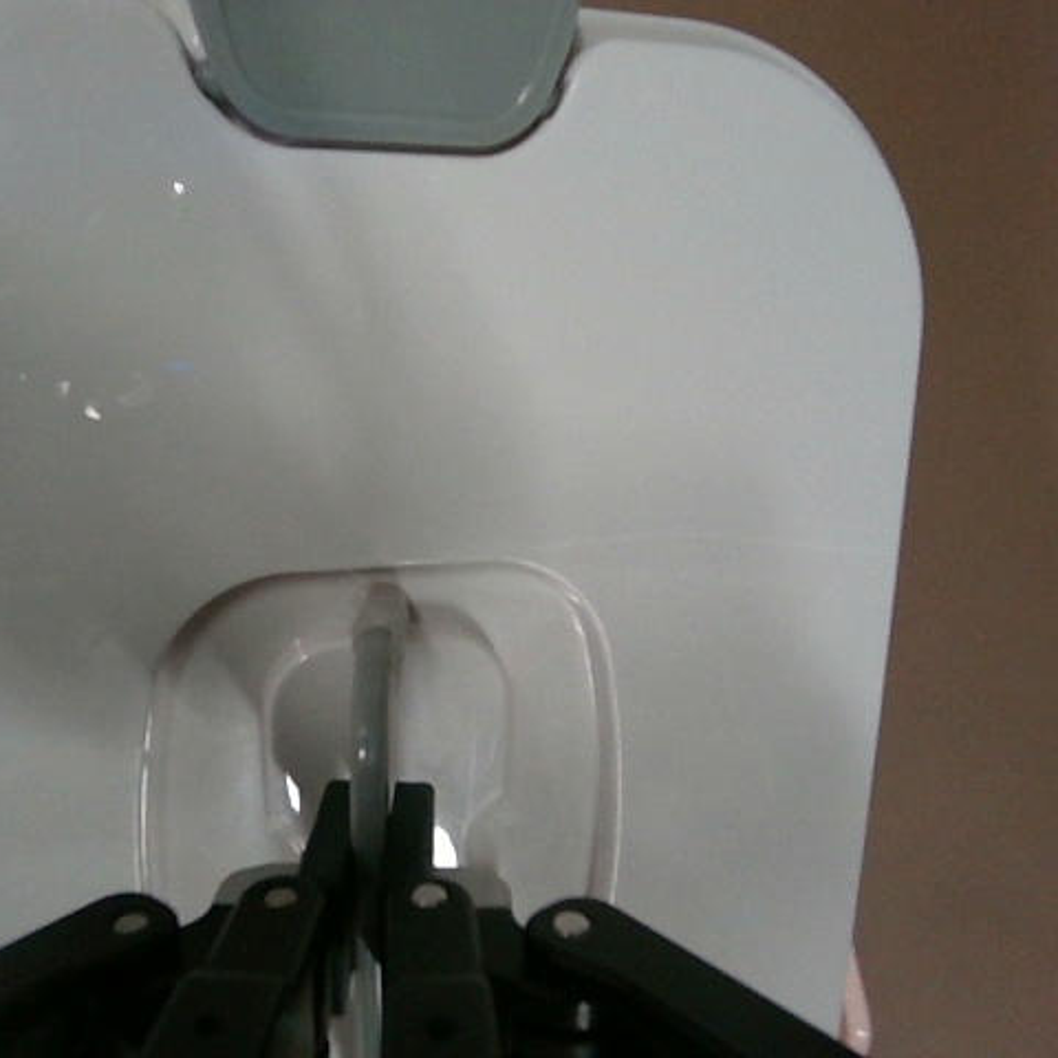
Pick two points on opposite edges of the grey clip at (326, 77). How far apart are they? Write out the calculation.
Physical size: about 7.8 cm
Endpoints: (195, 77), (563, 77)
Apparent size = 563 - 195 = 368 px
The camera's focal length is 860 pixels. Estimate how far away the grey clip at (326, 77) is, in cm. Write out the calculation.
Distance = focal length * physical size / apparent size = 860 * 7.8 / 368 = 18.2 cm
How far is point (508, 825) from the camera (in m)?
0.231
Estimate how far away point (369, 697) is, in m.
0.180
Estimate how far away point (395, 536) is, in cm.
21.6
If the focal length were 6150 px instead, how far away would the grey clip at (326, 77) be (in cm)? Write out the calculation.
Distance = focal length * physical size / apparent size = 6150 * 7.8 / 368 = 130.4 cm
